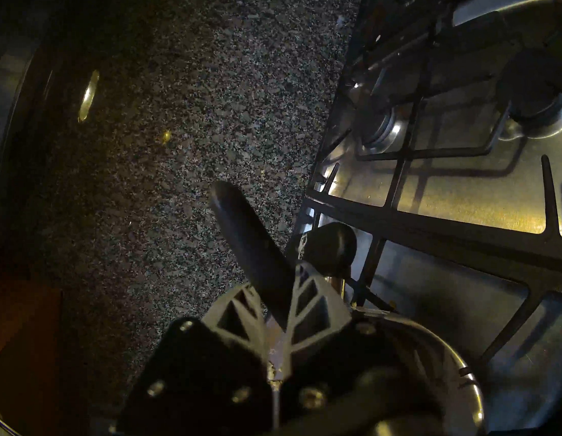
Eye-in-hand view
Query: How far off is the black handle @ (247, 240) from whoever took this picture? Answer in a sentence.
Result: I'd say 11.3 centimetres.
Query: What depth would a depth sensor at the camera report for point (200, 110)? Answer in a sentence.
Result: It's about 46.9 centimetres away.
Query: I need to know if point (371, 29) is closer than 90 centimetres to the camera. Answer yes or no.
Result: yes
